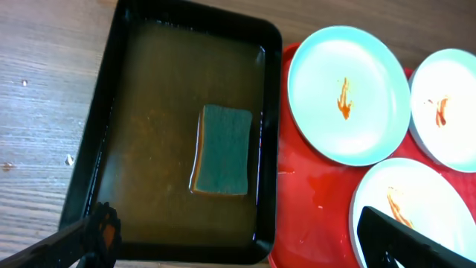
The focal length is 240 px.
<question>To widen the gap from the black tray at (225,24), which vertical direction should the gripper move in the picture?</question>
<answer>Down</answer>
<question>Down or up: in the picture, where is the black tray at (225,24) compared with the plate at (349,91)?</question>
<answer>Up</answer>
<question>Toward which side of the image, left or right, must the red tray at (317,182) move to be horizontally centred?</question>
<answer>Left</answer>
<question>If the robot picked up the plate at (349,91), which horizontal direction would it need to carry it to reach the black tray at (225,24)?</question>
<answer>Left</answer>
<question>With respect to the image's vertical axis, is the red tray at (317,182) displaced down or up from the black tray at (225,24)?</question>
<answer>Down</answer>
